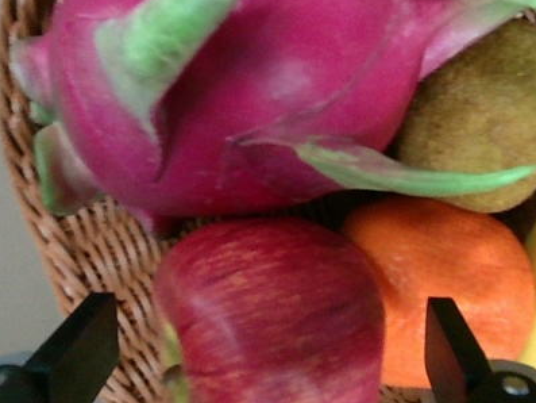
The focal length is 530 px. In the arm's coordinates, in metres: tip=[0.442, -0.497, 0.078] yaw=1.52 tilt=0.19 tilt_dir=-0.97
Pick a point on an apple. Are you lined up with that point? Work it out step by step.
Apple: pixel (268, 333)
Spot straight below the gripper: (272, 326)
Gap right in the image ≈ 0.007 m
Gap up in the image ≈ 0.020 m
Image right, in the arm's axes = (cos(yaw), sin(yaw)) = (cos(1.52), sin(1.52)) = (0.051, 0.999)
Image up, in the arm's axes = (-sin(yaw), cos(yaw)) = (-0.999, 0.051)
Move = gap right × image right + gap up × image up = 0.007 × (0.051, 0.999) + 0.020 × (-0.999, 0.051) = (-0.020, 0.008) m
New position = tip + move = (0.442, -0.497) + (-0.020, 0.008) = (0.422, -0.489) m
Distance to move = √((-0.020)² + 0.008²) = 0.022 m
Lined up (within 0.02 m)? 0.022 ≥ 0.02, so no
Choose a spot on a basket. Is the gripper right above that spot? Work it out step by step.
Basket: pixel (16, 121)
Spot straight below the gripper: (272, 326)
Gap right in the image ≈ -0.095 m
Gap up in the image ≈ 0.061 m
Image right, in the arm's axes = (cos(yaw), sin(yaw)) = (cos(1.52), sin(1.52)) = (0.051, 0.999)
Image up, in the arm's axes = (-sin(yaw), cos(yaw)) = (-0.999, 0.051)
Move = gap right × image right + gap up × image up = -0.095 × (0.051, 0.999) + 0.061 × (-0.999, 0.051) = (-0.066, -0.092) m
New position = tip + move = (0.442, -0.497) + (-0.066, -0.092) = (0.376, -0.589) m
Distance to move = √((-0.066)² + (-0.092)²) = 0.113 m
Lined up (within 0.02 m)? 0.113 ≥ 0.02, so no
